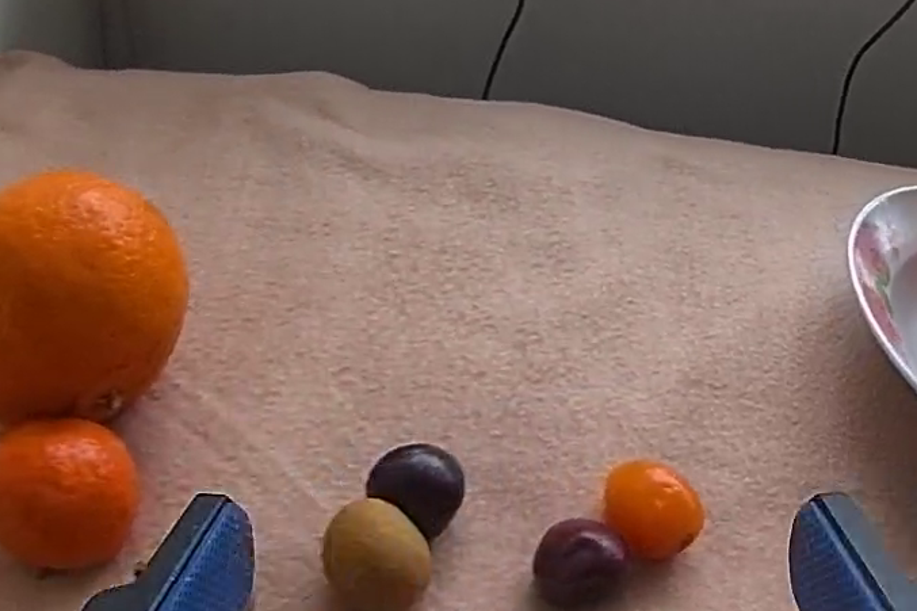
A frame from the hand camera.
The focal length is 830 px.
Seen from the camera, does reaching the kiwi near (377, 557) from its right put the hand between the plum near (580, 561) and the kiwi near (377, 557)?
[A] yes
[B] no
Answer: [A] yes
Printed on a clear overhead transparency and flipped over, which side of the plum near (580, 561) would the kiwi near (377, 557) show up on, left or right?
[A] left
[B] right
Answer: [B] right
